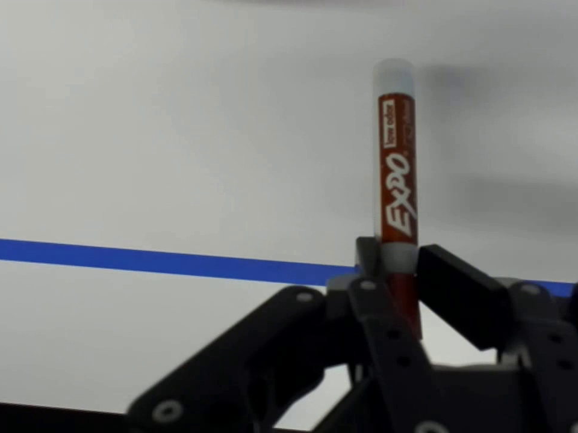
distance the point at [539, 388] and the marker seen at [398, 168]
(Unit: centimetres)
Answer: 10.7 cm.
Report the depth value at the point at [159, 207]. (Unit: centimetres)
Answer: 32.6 cm.
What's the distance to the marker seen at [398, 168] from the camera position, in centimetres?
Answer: 17.1 cm.
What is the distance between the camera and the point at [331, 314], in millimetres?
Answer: 120 mm.
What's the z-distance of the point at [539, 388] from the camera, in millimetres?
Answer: 76 mm.
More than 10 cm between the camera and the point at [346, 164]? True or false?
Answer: True.
